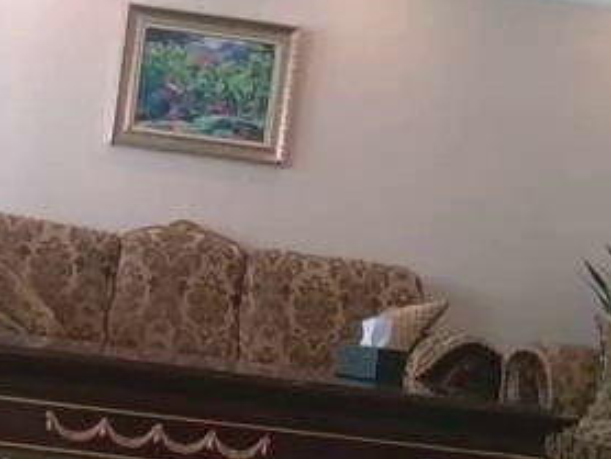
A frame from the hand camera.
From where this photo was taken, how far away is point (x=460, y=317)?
about 4.05 metres
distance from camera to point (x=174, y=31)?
about 3.99 metres
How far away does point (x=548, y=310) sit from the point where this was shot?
about 4.16 metres
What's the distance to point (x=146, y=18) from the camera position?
about 3.96 metres
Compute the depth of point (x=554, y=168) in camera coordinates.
about 4.24 metres
